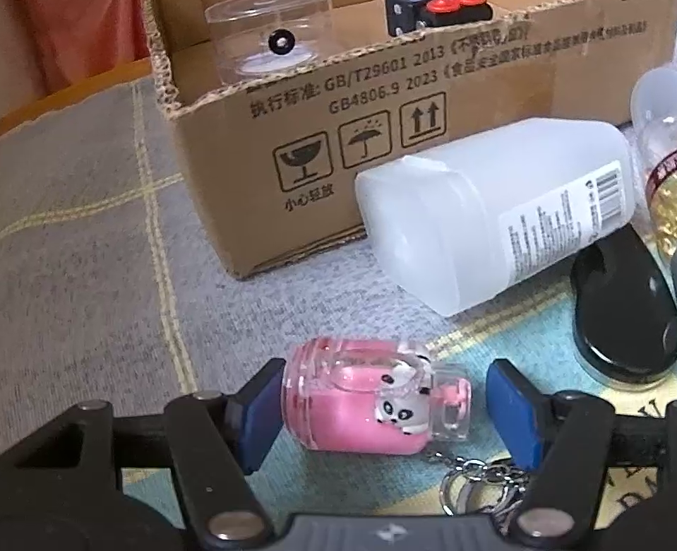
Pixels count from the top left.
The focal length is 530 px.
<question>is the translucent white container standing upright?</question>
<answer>no, it's lying on its side.</answer>
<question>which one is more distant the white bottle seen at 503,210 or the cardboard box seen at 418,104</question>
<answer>cardboard box</answer>
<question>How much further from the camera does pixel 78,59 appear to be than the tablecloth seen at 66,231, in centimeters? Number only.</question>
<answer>42.1</answer>
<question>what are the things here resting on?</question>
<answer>they're on a table covered with a patterned cloth that has grey and teal areas and yellow lines.</answer>
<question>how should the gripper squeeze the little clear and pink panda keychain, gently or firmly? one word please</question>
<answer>gently</answer>
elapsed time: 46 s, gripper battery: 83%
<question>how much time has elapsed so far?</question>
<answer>46 seconds</answer>
